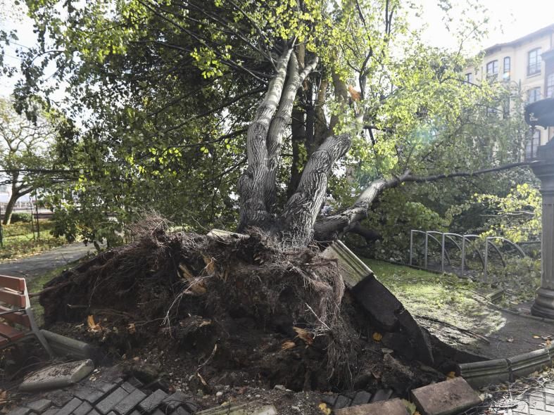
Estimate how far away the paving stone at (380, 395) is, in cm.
363.1
